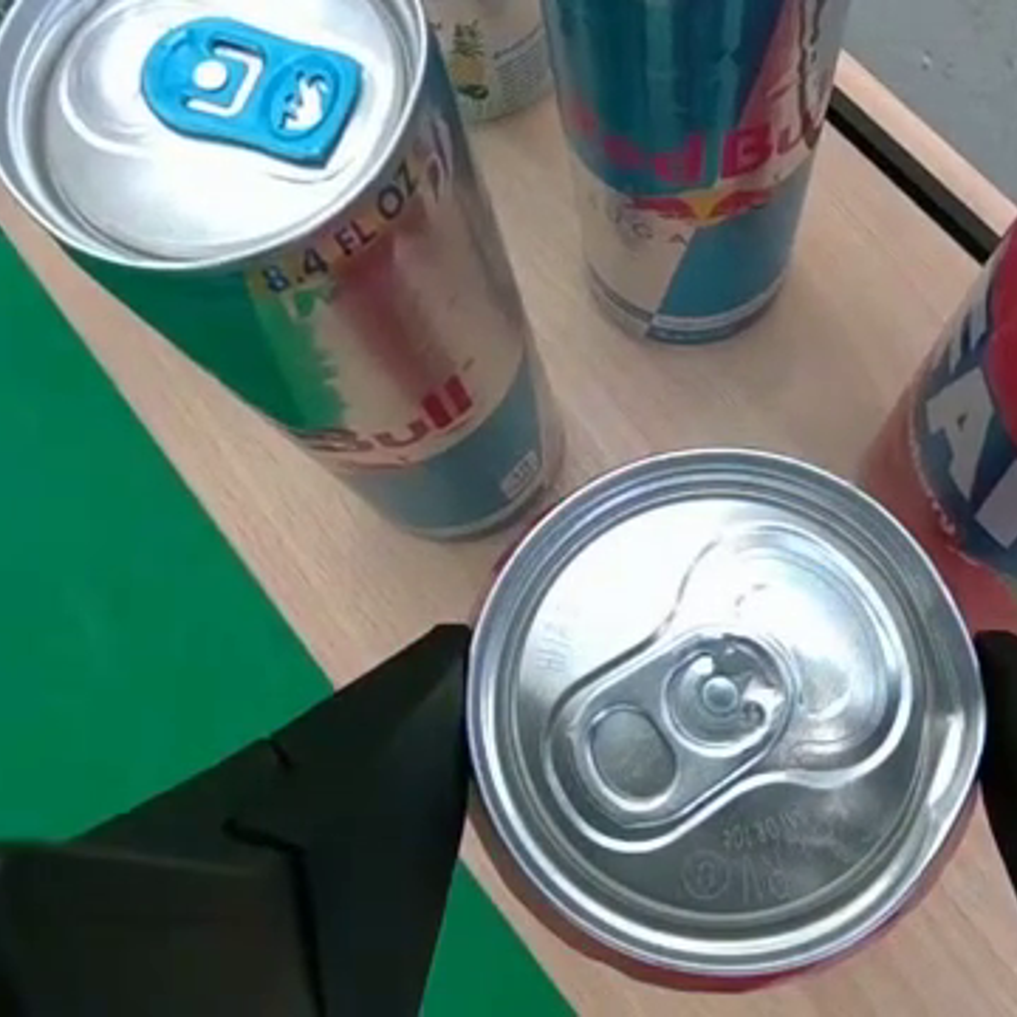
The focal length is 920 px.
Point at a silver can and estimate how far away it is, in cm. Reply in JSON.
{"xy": [730, 704], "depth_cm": 9.5}
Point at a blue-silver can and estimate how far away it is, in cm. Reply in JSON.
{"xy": [693, 80], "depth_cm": 14.2}
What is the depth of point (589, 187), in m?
0.184
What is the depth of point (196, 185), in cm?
9.6
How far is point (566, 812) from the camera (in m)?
0.092
